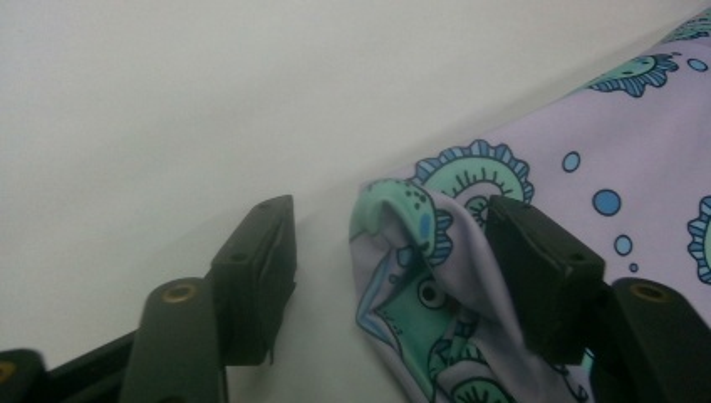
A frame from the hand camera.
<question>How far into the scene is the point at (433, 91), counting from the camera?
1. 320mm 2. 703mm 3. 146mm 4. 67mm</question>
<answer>3</answer>
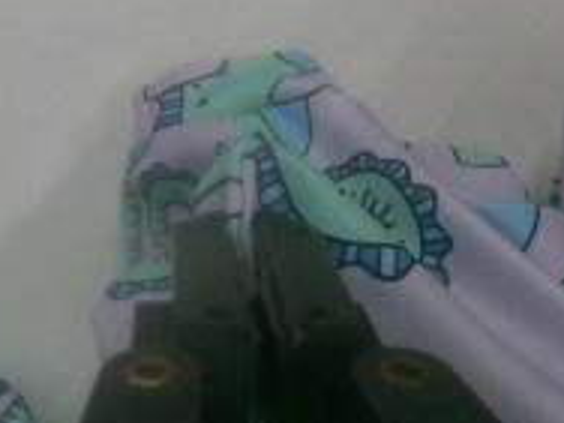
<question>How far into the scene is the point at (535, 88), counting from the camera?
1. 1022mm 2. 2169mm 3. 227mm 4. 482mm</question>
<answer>3</answer>
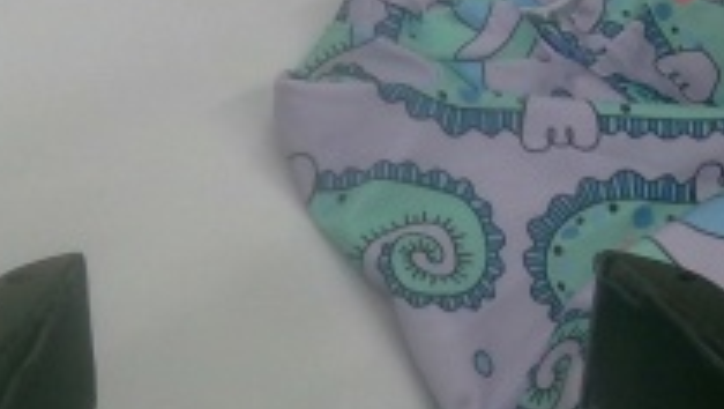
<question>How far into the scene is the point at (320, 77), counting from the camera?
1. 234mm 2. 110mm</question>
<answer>1</answer>
